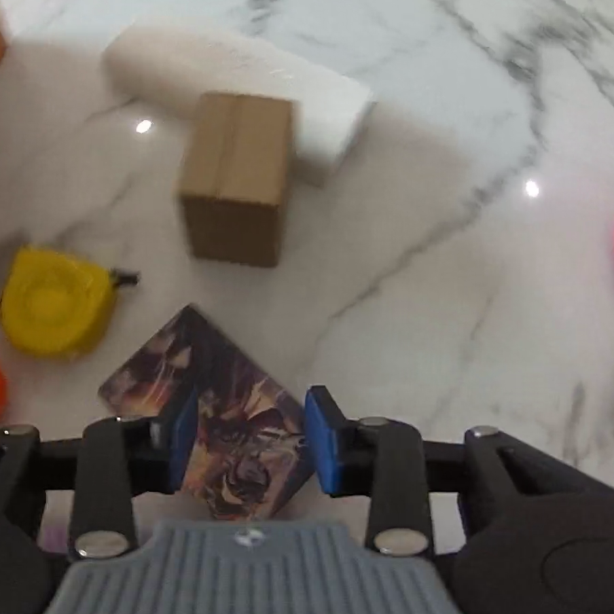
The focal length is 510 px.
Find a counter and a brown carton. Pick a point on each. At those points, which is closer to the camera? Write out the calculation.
Counter: pixel (432, 91), depth ~ 30.3 cm
Brown carton: pixel (236, 179), depth ~ 20.3 cm
Compare the depths: 20.3 < 30.3
Closer to the camera: brown carton
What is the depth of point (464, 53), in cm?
32.1
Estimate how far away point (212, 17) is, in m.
0.33
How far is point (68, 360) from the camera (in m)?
0.23
